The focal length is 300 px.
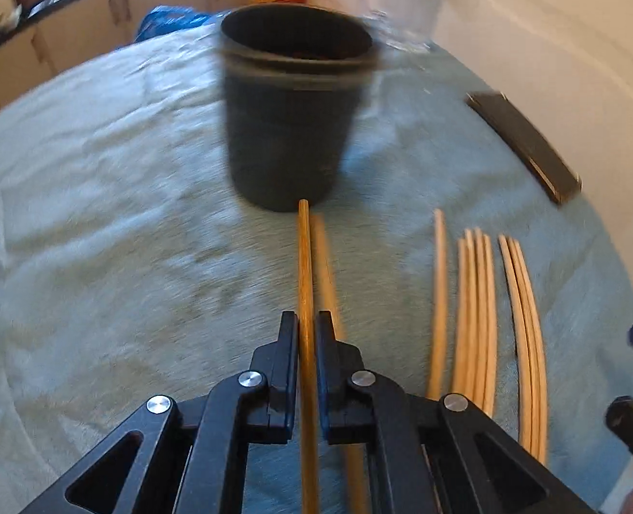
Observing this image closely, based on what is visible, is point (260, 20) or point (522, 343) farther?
point (522, 343)

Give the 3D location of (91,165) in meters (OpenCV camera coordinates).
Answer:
(-0.172, -0.068, 0.171)

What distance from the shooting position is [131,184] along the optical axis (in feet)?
0.548

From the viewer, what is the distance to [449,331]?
14.9 cm

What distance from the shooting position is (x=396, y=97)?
24.5 centimetres

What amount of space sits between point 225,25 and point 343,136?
0.256 feet

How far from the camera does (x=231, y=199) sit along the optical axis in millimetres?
170

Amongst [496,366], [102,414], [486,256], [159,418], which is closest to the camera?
[159,418]

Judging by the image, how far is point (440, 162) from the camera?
21.0cm

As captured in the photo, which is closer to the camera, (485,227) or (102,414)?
(102,414)

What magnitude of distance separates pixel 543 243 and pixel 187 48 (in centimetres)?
42.0

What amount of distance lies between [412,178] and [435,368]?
128 millimetres

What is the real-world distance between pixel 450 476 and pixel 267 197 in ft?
0.490

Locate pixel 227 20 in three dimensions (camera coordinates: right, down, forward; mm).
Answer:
(-40, -107, 99)

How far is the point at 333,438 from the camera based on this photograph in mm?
69

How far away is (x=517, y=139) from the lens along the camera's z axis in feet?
0.785

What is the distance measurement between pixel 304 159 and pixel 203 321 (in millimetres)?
92

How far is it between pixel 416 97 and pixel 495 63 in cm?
32.0

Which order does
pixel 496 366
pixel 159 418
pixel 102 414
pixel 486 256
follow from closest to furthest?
pixel 159 418 < pixel 102 414 < pixel 496 366 < pixel 486 256

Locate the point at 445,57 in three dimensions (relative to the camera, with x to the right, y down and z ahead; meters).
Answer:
(0.189, -0.282, 0.324)

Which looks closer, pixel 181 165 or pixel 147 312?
pixel 147 312

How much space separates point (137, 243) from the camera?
0.149 meters

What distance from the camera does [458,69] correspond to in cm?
30.9
